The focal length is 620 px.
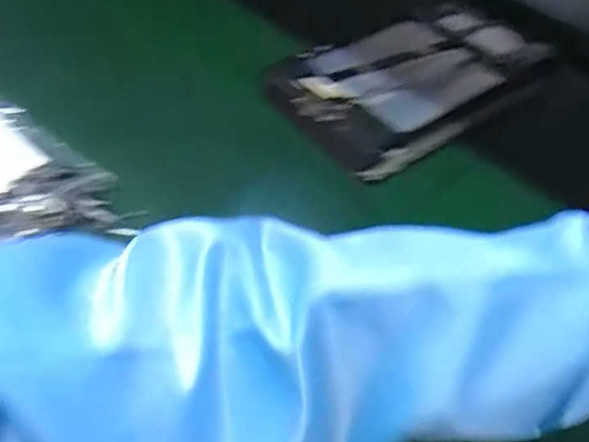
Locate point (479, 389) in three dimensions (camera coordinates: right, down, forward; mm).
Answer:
(65, 60, 217)

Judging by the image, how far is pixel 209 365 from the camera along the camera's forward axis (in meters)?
0.209

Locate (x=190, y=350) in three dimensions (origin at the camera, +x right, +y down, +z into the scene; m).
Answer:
(-0.035, 0.043, 0.208)

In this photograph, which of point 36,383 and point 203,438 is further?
point 203,438

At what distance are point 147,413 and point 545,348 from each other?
0.135m

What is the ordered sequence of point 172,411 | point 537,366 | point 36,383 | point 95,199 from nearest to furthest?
point 36,383 < point 172,411 < point 537,366 < point 95,199

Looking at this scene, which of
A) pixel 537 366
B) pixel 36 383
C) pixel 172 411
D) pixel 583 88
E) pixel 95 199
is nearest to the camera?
pixel 36 383

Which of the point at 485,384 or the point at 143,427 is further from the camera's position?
the point at 485,384

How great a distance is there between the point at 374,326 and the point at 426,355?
0.071 feet

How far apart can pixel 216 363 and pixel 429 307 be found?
2.96 inches

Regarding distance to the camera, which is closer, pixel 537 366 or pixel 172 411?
pixel 172 411

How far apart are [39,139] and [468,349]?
1.296 feet

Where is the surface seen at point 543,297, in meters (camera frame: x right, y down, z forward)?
(0.085, 0.026, 0.211)

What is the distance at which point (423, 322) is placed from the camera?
0.212m

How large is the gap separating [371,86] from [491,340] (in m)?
0.375

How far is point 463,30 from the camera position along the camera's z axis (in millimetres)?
614

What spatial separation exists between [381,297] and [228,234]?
0.063 m

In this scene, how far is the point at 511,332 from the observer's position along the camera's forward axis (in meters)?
0.213

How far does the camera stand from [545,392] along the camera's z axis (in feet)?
0.736

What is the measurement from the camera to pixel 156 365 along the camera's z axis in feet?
0.644

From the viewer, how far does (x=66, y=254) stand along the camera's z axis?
218mm

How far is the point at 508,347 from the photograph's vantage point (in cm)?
21.4

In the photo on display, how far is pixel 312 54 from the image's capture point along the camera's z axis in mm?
579
